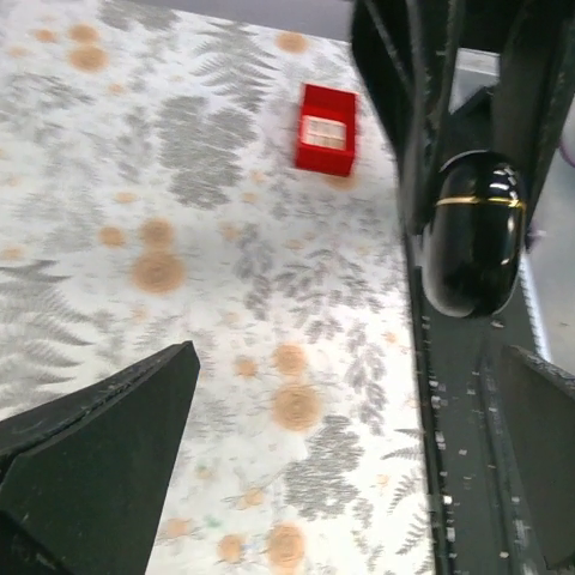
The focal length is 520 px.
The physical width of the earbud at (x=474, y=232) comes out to 1in.
